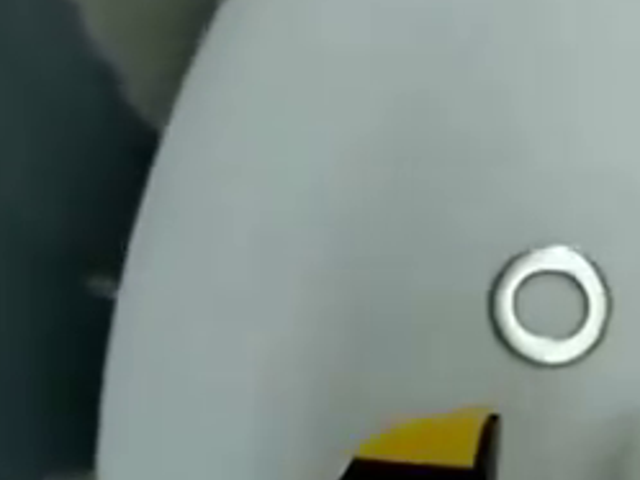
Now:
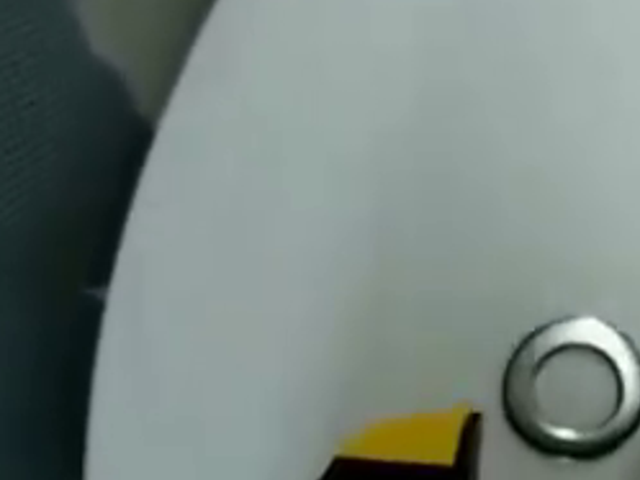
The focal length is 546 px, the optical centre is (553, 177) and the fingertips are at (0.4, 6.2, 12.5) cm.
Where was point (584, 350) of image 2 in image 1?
[557, 274]
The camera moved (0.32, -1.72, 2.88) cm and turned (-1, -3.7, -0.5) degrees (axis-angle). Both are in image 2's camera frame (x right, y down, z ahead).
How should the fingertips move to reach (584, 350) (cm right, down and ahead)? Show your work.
Match in image 1: (557, 274)
Lens distortion: small
With the camera's turn undone = (557, 274) rotated by (1, 3.7, 0.5) degrees = (591, 265)
Disparity in y = 265 - 350 = -85 px
Pixels from centre = 265 - 177 = 88 px
Depth = (focal length * move down - pixels from centre * move ahead) / disparity = (546 * (-1.72) - 88 * 2.88) / (-85) = (-939.12 - 253.44) / (-85) = -1192.56 / (-85) = 14.0 cm
Right of the camera ≈ 0.8 cm
Down from the camera ≈ 4.6 cm
Offset = (right, down, depth) - fingertips = (0.8, 4.6, 14.0) - (0.4, 6.2, 12.5) = (0.4, -1.6, 1.5) cm
Would the fingertips close on that exact spot? maybe
